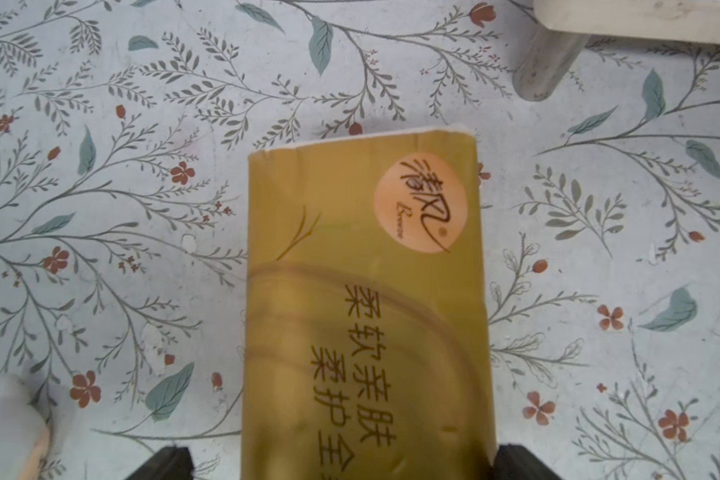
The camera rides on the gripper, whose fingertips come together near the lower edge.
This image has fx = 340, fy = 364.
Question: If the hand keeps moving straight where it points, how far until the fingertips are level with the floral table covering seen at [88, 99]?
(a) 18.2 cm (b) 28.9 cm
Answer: a

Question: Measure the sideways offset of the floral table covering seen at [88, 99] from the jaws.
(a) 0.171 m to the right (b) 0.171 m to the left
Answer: b

